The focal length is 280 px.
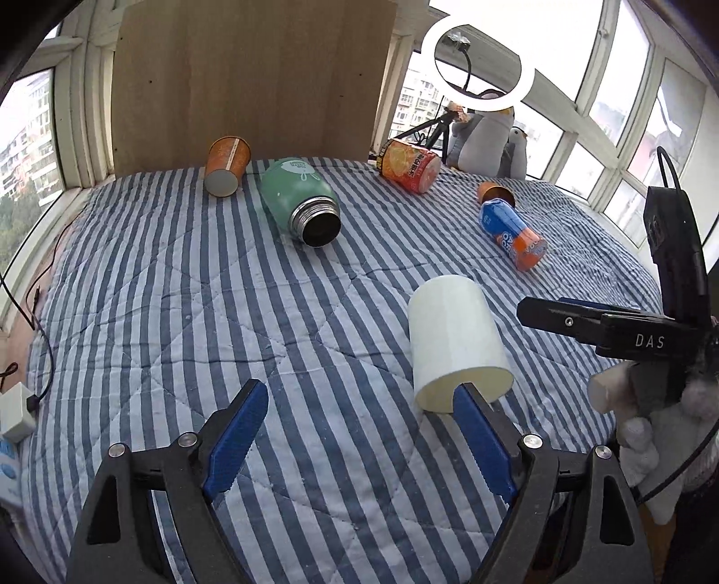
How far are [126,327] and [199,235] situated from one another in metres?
0.142

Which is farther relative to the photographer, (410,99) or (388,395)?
(410,99)

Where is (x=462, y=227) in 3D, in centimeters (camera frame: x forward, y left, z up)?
(42.3, -16.9, 13.0)

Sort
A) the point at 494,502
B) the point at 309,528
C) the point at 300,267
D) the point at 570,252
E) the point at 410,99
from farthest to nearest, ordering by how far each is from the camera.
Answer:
the point at 410,99 > the point at 570,252 > the point at 300,267 > the point at 494,502 > the point at 309,528

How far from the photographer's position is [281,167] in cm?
29.1

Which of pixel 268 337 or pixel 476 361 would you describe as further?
pixel 268 337

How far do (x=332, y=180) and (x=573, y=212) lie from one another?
0.804 metres

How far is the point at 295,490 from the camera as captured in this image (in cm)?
14.6

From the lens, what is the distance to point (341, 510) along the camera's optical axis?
14.3 centimetres

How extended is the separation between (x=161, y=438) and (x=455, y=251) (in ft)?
1.289

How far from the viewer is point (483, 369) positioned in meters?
0.157

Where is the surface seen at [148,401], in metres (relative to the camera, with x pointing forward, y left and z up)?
(0.152, 0.157, -0.071)

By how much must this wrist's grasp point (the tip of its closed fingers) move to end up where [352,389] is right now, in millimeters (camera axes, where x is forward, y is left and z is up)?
(70, 6, -27)

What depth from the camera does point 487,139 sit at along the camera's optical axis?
60.4cm

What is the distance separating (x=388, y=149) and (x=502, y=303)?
1.079 ft

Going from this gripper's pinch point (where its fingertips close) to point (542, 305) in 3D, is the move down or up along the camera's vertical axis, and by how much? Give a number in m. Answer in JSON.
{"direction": "up", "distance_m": 0.035}

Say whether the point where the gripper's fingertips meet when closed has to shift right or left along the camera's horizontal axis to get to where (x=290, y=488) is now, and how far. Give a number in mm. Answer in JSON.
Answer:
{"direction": "left", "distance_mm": 45}

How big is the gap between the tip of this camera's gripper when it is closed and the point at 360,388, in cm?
7.7

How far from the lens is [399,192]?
1.488 feet

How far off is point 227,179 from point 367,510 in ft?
1.314

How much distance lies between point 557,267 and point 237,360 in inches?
21.12

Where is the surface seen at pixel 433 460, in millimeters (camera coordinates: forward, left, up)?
(175, -54, -112)

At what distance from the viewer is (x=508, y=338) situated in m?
0.272

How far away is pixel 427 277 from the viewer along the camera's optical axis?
31.0cm

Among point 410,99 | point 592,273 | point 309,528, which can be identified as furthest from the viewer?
point 410,99

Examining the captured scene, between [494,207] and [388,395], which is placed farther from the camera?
[494,207]

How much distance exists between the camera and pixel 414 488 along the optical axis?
0.159 meters
